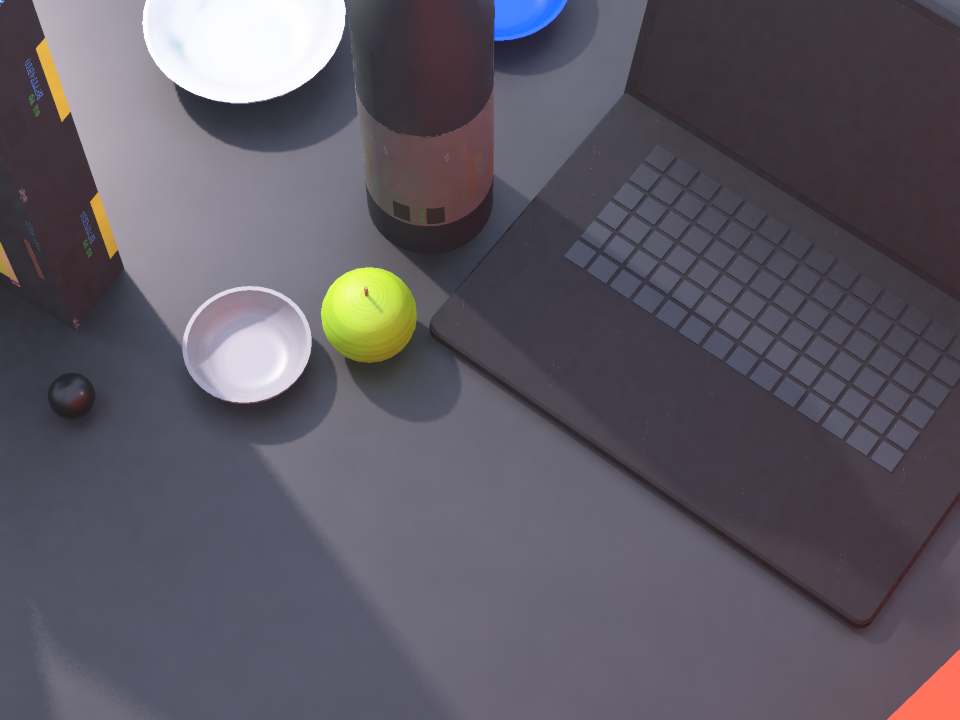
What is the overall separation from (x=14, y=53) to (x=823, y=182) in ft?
1.82

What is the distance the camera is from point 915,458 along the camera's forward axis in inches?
52.09

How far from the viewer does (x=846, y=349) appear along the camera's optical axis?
135.6cm

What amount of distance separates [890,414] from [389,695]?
1.233 ft

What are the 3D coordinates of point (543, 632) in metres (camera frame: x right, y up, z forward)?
(0.040, -0.173, 1.286)

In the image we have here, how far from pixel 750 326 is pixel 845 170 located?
0.399 feet

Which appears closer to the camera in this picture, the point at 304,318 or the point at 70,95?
the point at 304,318

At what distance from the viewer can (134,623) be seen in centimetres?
128.9

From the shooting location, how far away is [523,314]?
1368 mm

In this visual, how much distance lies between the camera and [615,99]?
4.771 feet

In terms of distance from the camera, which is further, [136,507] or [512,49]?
[512,49]

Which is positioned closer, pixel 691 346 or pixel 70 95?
pixel 691 346

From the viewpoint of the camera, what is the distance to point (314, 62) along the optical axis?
4.753ft

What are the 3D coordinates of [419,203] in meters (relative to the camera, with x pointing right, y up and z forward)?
(-0.040, 0.103, 1.338)

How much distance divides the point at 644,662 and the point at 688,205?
32.5 centimetres

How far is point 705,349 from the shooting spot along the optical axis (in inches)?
53.37

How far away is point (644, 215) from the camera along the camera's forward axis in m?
1.40
